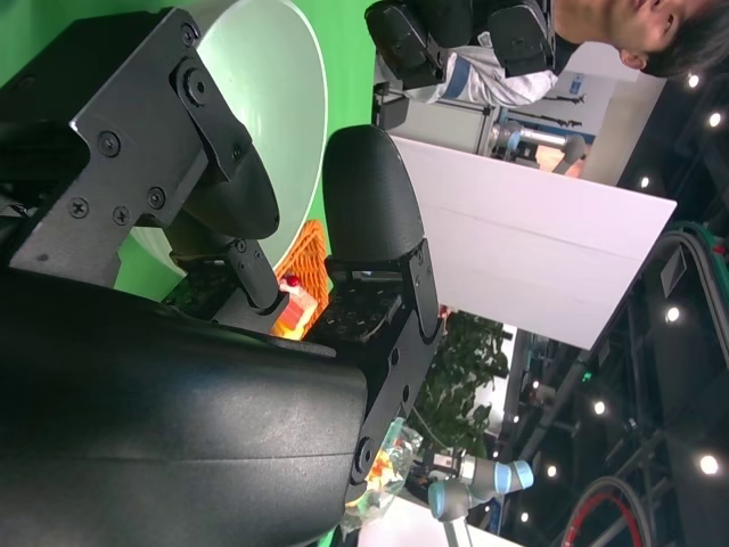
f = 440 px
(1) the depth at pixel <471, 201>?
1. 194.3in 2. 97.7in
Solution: 2.
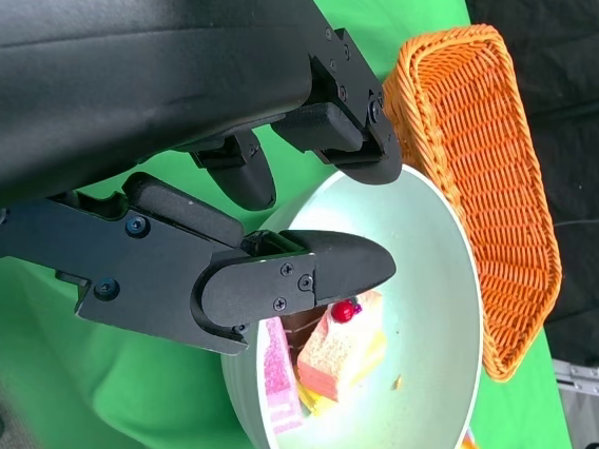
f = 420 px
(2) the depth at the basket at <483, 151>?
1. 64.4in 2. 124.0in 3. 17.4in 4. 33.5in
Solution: 3.
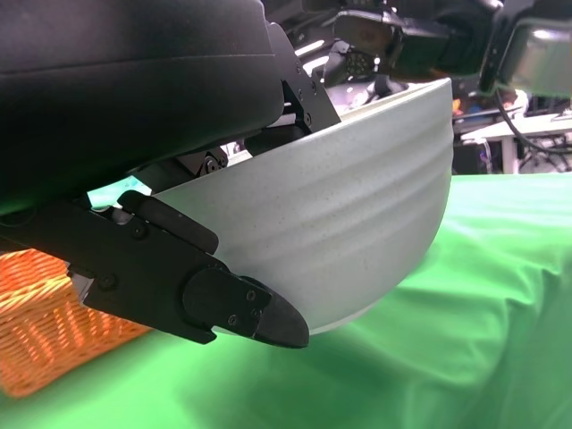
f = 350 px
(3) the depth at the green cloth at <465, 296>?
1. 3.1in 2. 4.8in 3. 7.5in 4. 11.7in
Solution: 4.
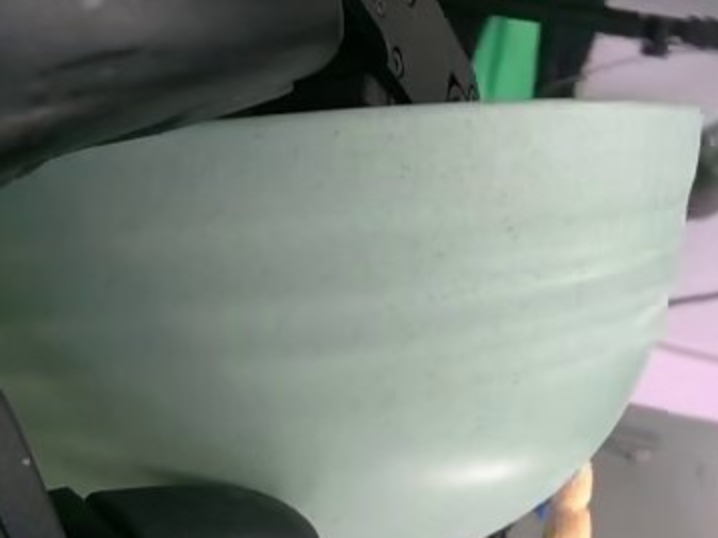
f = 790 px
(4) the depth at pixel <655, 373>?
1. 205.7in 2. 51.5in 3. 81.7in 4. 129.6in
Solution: 3.
